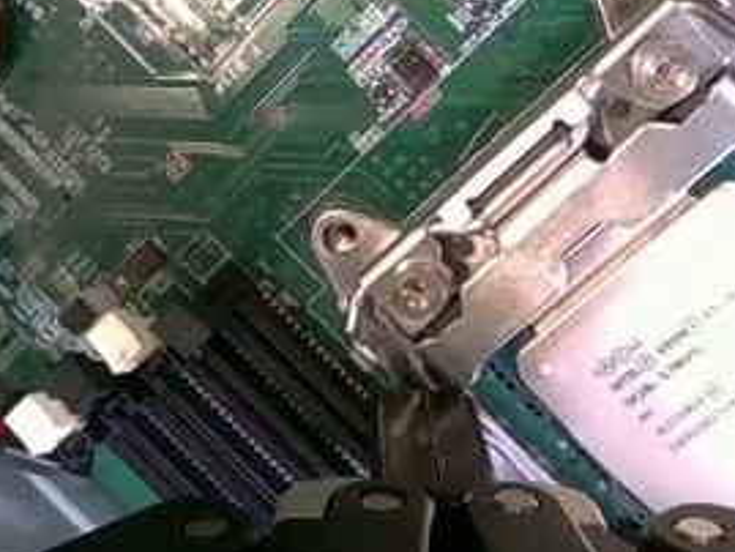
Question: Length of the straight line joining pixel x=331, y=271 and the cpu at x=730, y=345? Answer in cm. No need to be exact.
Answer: Straight line: 6cm.

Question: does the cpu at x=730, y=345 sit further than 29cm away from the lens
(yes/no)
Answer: no

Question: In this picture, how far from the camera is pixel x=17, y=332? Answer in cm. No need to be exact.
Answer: It's 18cm away.

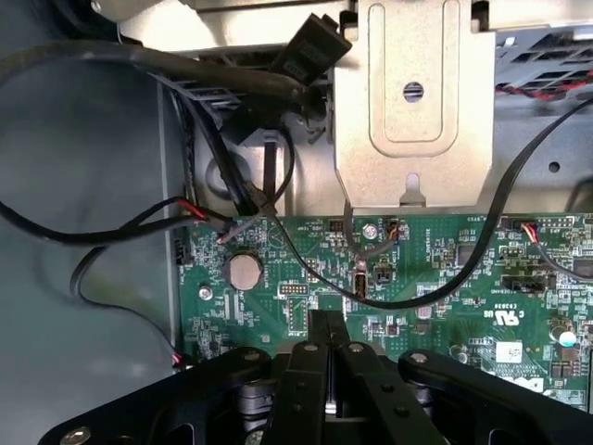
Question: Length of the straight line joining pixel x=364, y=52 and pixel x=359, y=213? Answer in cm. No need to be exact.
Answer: Straight line: 10cm.

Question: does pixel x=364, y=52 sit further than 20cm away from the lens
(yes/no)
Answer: no

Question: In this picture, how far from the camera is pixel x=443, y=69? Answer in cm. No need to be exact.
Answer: It's 11cm away.

